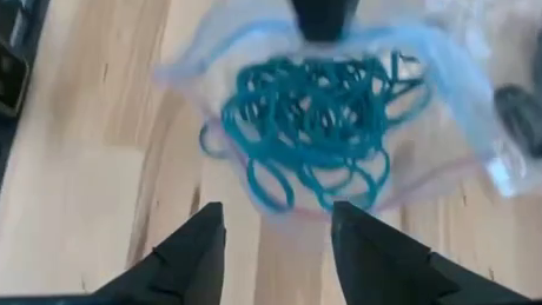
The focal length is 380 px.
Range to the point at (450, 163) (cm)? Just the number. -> 28.4
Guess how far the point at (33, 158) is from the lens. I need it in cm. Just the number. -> 26.3
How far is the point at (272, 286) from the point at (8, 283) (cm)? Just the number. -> 17.5
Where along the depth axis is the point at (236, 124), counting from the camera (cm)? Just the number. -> 27.9
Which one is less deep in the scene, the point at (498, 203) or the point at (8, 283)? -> point at (8, 283)
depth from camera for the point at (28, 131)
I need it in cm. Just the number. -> 26.8
